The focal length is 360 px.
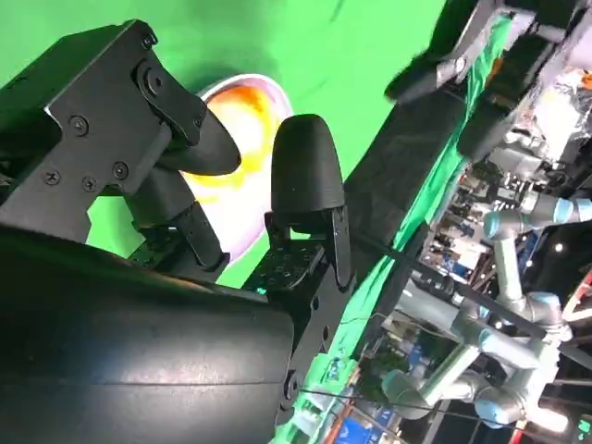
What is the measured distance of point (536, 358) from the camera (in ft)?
3.07

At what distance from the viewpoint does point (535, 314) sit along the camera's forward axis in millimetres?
986

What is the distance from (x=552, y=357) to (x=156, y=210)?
1.15 m

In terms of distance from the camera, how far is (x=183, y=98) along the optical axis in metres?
0.10

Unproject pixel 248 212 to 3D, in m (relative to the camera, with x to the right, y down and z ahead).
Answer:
(-0.044, -0.007, 0.336)

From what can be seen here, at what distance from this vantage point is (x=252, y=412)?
76 millimetres

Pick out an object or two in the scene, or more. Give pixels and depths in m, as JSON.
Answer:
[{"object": "plate", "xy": [242, 121], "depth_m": 0.286}]

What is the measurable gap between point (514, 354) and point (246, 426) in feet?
3.58

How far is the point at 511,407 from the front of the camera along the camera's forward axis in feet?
3.11

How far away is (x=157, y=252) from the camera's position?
0.13 metres

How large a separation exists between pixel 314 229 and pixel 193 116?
0.179 feet

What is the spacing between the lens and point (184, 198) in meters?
0.14

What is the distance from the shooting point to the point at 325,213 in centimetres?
12.1

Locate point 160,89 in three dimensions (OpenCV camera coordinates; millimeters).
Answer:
(-34, -33, 91)
